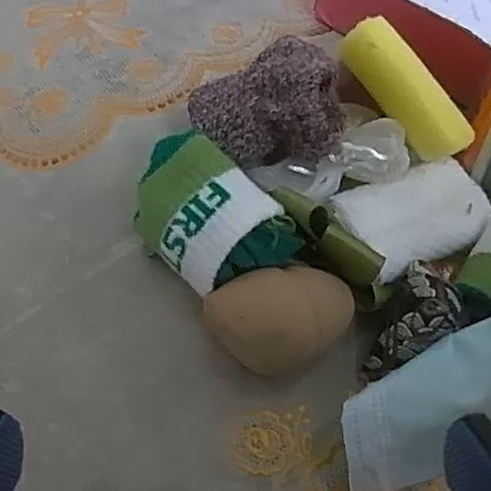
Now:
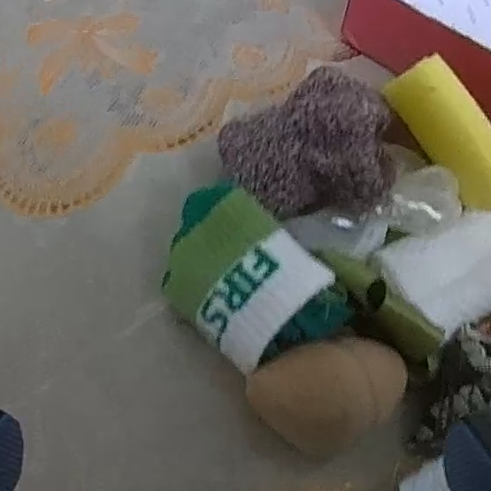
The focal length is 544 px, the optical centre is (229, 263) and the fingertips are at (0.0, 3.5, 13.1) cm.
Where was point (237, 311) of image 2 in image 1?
[193, 237]
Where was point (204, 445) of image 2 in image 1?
[164, 364]
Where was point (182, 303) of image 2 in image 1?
[150, 237]
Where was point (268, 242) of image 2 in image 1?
[222, 178]
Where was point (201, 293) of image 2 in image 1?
[163, 223]
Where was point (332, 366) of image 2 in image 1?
[277, 288]
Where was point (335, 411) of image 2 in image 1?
[280, 328]
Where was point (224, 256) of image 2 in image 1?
[183, 190]
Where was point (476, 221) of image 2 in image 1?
[429, 171]
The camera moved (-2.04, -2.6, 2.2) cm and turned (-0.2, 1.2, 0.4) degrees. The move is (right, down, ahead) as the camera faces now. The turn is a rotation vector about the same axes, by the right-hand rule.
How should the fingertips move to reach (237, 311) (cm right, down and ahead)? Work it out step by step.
Match in image 1: (193, 237)
Lens distortion: small
Corrected for the turn = (193, 237) rotated by (0.2, -1.2, -0.4) degrees = (181, 235)
Parallax in y = 235 - 311 = -76 px
Pixels from centre = 235 - 263 = -28 px
Depth = (focal length * move down - pixels from centre * move ahead) / parallax = (544 * (-2.6) - (-28) * 2.2) / (-76) = (-1414.4 - (-61.6)) / (-76) = -1352.8 / (-76) = 17.8 cm
Right of the camera = (x - centre x) * depth / focal length = (237 - 229) * 17.8 / 544 = 0.3 cm
Down from the camera = (y - centre y) * depth / focal length = (311 - 263) * 17.8 / 544 = 1.6 cm
From the fingertips = (right, down, depth) - fingertips = (0.3, 1.6, 17.8) - (0.0, 3.5, 13.1) = (0.3, -1.9, 4.7) cm
Is that point where the fingertips would close? no
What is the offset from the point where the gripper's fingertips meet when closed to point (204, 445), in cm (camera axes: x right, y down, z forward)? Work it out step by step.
Match in image 1: (164, 364)
Lens distortion: small
Corrected for the turn = (164, 364) rotated by (0.2, -1.2, -0.4) degrees = (153, 363)
Parallax in y = 363 - 445 = -82 px
Pixels from centre = 363 - 263 = 100 px
Depth = (focal length * move down - pixels from centre * move ahead) / parallax = (544 * (-2.6) - 100 * 2.2) / (-82) = (-1414.4 - 220) / (-82) = -1634.4 / (-82) = 19.9 cm
Right of the camera: about -0.9 cm
Down from the camera: about 6.9 cm
From the fingertips = (right, down, depth) - fingertips = (-0.9, 6.9, 19.9) - (0.0, 3.5, 13.1) = (-0.9, 3.4, 6.8) cm
Is that point where the fingertips would close? no
